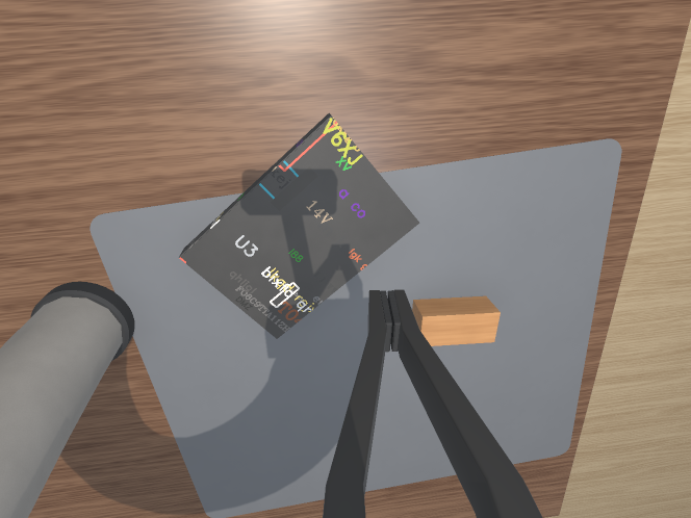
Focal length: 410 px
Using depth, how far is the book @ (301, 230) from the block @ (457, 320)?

18.9 centimetres.

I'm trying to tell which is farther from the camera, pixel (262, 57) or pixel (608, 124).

Pixel (608, 124).

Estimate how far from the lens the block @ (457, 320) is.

43.1 centimetres.

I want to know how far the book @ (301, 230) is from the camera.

38.2 centimetres.

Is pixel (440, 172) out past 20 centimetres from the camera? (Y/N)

Y.

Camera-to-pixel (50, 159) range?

35.0 centimetres.

